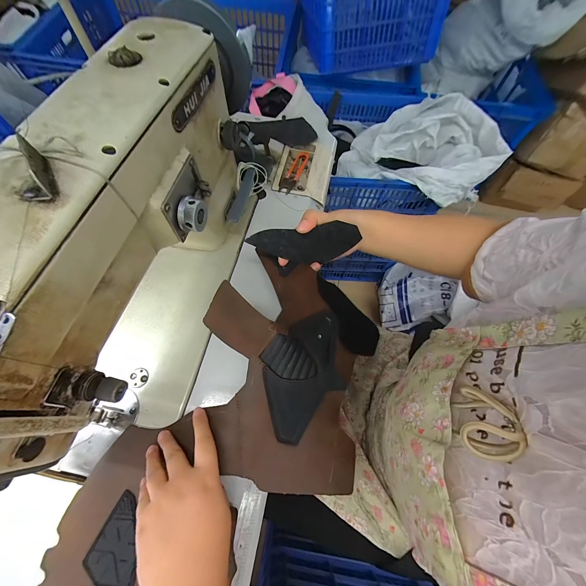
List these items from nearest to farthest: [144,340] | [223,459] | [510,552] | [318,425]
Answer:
[510,552]
[223,459]
[318,425]
[144,340]

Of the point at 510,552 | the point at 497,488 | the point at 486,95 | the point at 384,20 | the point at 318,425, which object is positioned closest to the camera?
the point at 510,552

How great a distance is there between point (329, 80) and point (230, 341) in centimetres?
117.0

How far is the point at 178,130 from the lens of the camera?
0.858 ft

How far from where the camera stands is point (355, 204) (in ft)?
2.560

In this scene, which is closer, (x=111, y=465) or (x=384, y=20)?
(x=111, y=465)

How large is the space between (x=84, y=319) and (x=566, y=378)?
36.8 cm

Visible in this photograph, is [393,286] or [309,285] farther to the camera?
[393,286]

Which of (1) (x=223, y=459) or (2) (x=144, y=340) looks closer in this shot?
(1) (x=223, y=459)

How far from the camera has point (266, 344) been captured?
322 mm

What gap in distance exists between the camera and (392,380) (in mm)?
448

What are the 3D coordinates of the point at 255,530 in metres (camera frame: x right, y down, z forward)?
(-0.052, 0.334, 0.364)

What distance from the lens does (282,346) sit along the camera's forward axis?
0.324 m

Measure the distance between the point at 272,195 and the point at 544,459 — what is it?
0.469m

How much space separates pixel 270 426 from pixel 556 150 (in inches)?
61.63

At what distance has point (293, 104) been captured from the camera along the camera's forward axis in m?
0.672

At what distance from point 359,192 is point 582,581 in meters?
0.736

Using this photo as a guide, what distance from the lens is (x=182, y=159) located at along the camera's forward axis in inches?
10.75

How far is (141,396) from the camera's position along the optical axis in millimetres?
335

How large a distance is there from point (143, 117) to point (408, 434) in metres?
0.379

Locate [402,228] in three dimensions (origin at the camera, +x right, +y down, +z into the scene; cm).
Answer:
(15.6, -9.2, 36.9)

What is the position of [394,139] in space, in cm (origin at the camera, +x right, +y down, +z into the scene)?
(29.0, -43.9, 74.0)

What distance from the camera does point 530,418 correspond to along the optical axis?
183mm
